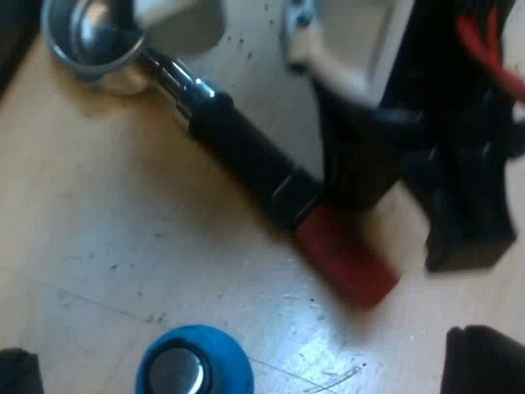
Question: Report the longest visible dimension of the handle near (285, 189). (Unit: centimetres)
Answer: 7.1 cm

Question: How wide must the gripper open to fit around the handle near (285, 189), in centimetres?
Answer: 2.1 cm

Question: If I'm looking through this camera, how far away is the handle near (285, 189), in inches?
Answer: 10.3 in

